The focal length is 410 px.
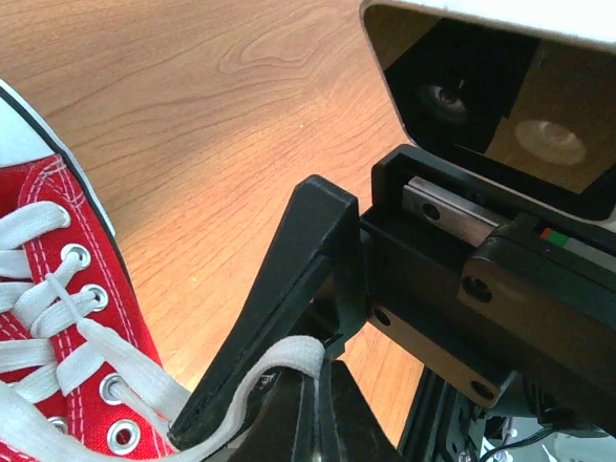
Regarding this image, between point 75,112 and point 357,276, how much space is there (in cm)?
16.6

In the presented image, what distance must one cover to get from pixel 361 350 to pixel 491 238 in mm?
252

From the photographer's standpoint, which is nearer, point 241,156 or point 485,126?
point 485,126

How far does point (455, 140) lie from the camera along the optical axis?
0.278ft

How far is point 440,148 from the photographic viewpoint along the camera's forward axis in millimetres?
91

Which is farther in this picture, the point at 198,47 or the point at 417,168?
the point at 198,47

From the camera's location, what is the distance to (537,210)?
0.315 ft

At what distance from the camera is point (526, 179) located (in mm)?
81

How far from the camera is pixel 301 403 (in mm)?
71

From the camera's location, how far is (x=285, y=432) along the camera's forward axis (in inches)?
2.42

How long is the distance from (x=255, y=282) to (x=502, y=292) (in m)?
0.060

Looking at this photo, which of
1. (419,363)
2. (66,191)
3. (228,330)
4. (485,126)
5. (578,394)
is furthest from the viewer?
(419,363)

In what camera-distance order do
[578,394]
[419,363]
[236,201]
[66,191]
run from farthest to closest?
1. [419,363]
2. [236,201]
3. [66,191]
4. [578,394]

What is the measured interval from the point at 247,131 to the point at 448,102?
0.230 metres

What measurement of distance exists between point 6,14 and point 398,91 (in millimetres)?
203

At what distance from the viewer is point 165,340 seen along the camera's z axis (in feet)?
0.683

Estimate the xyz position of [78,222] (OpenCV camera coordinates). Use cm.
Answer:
(-8.5, -0.3, 15.2)

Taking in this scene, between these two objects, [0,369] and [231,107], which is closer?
[0,369]

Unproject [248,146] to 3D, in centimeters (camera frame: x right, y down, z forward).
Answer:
(-4.2, -5.9, 28.8)

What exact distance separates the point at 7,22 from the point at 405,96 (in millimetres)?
202

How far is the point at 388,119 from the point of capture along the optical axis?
1.540 feet

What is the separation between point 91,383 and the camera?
13.0cm

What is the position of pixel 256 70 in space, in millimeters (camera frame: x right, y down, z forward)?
(-39, -122, 315)
